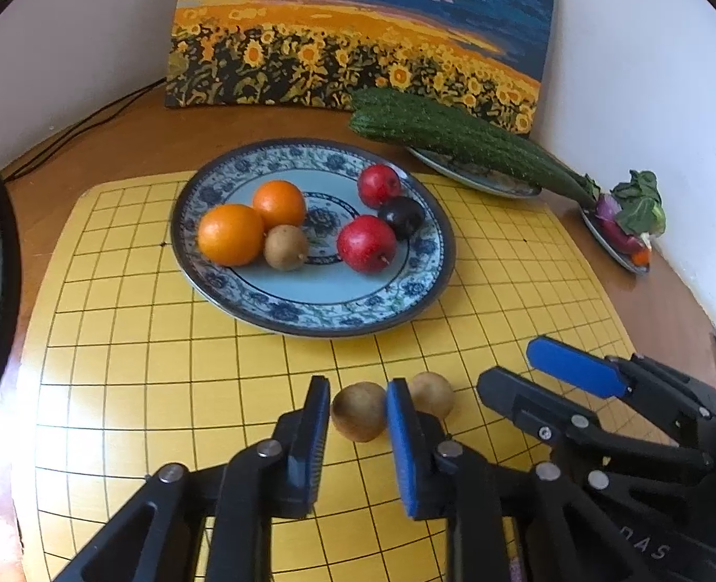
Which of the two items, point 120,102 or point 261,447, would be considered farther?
point 120,102

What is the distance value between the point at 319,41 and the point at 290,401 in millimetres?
360

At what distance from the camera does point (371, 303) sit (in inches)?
6.62

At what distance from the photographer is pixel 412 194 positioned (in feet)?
0.746

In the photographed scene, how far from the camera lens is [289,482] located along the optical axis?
67mm

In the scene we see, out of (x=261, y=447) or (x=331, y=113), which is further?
(x=331, y=113)

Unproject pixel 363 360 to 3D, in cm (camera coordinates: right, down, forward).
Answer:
(0.3, 3.4, 15.6)

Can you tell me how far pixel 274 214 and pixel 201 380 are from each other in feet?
0.304

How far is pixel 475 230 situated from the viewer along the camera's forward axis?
245 mm

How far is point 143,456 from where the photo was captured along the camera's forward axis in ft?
0.337

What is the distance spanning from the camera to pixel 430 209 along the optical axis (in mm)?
217

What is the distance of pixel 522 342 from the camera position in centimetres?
18.7

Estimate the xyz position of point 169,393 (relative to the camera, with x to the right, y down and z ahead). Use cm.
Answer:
(-8.6, 4.6, 12.3)

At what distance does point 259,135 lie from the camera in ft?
0.895

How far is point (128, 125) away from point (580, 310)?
0.487 metres

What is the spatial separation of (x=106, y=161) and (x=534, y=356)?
1.220 feet

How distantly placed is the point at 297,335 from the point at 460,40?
404 millimetres

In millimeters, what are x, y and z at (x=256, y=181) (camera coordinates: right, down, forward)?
(-72, -78, 211)

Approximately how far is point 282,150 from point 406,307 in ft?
0.517

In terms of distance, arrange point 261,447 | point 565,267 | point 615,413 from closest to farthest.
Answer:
point 261,447 → point 615,413 → point 565,267

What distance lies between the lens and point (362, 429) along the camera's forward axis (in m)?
0.116

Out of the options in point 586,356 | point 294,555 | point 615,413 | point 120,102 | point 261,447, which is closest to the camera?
point 261,447
